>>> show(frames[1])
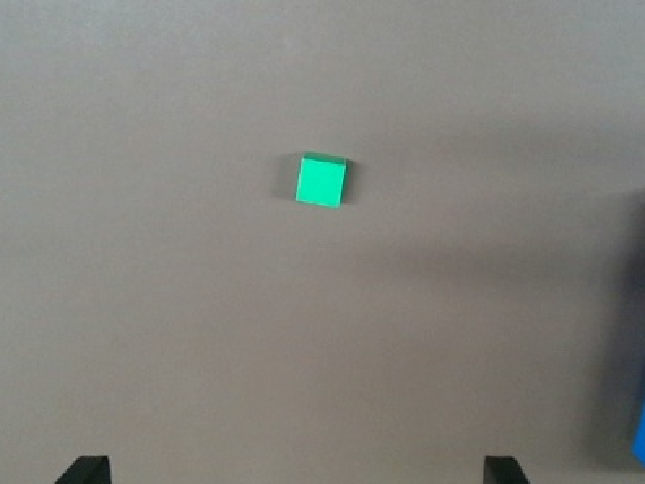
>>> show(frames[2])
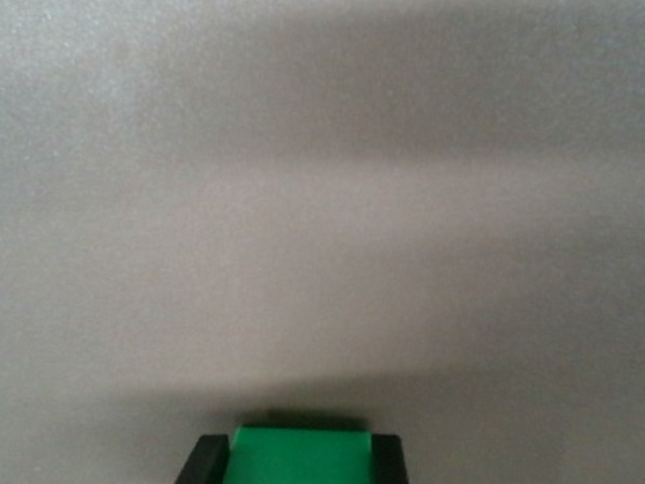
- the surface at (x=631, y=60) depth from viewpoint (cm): 13
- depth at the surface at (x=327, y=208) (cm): 15
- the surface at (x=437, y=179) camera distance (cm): 14
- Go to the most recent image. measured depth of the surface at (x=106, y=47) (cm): 14
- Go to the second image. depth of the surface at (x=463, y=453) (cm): 16
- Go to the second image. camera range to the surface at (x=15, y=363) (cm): 17
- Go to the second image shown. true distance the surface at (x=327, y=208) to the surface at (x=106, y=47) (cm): 6
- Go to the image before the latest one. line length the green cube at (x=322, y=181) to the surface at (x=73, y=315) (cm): 27
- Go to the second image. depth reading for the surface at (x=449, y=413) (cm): 16
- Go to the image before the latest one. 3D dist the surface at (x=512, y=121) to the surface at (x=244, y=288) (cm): 27
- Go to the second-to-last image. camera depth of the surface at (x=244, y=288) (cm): 57
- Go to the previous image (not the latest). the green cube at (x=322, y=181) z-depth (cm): 50
